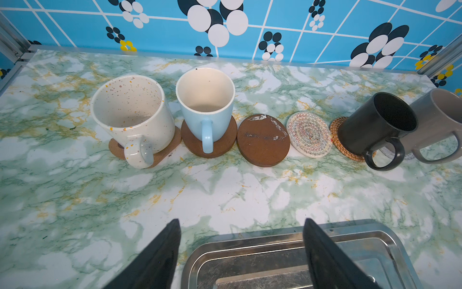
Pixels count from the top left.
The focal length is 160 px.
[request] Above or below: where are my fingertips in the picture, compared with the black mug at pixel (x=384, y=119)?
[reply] Below.
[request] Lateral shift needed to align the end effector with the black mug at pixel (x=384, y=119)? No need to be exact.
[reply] Right: 24cm.
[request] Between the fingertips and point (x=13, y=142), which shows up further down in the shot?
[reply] The fingertips.
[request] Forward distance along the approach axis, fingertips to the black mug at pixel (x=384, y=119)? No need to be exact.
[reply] Approximately 18cm.
